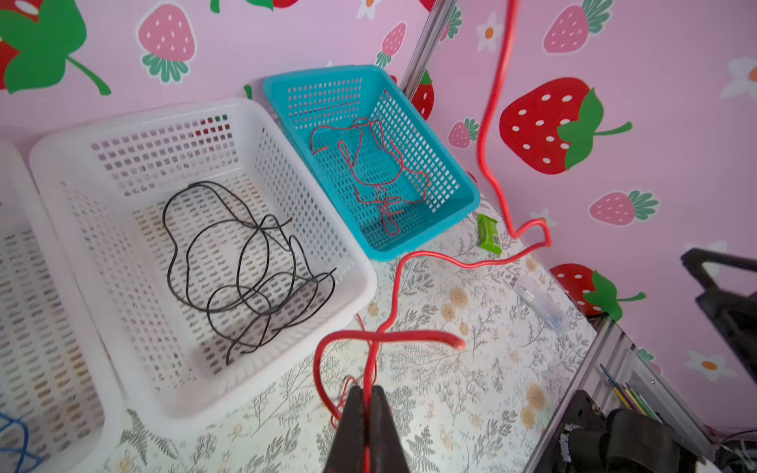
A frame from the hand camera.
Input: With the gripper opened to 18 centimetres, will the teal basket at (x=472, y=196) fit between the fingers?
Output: Nope
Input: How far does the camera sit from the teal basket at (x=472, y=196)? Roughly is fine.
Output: 18 inches
